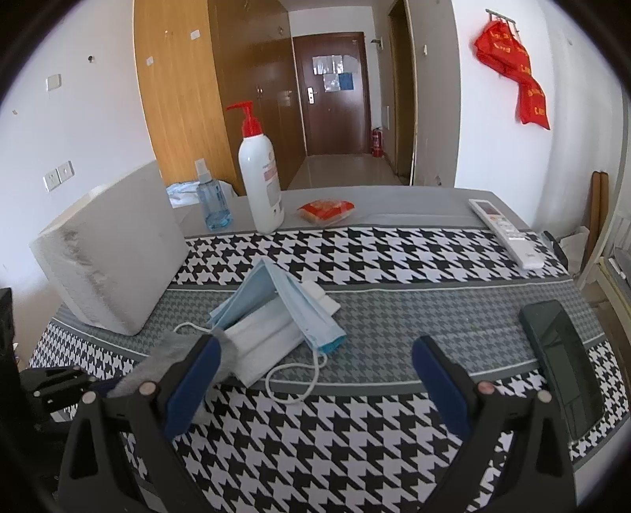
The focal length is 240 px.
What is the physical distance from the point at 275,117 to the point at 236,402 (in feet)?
8.084

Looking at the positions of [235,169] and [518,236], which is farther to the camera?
[235,169]

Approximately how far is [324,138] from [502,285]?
3729 mm

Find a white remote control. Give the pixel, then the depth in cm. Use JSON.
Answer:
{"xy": [505, 233], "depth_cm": 27.2}

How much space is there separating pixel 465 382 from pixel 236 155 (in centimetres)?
156.1

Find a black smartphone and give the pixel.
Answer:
(560, 355)

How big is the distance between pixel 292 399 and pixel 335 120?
3.802 meters

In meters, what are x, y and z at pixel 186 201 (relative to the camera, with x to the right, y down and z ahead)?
(-0.733, -0.379, 1.197)

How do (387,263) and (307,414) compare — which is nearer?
(307,414)

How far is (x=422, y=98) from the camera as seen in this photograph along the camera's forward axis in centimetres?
130.0

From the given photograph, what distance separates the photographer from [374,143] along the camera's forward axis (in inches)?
124.61

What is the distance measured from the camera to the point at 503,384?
144 millimetres

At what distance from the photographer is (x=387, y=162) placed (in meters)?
3.032

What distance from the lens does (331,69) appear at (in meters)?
2.614

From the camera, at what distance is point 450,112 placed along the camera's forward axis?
0.965 m

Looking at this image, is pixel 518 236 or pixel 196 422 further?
pixel 518 236

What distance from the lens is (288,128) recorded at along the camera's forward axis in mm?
2486

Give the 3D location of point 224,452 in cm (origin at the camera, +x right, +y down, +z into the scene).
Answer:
(-7.0, 14.0, 13.5)

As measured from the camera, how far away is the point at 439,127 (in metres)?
1.162
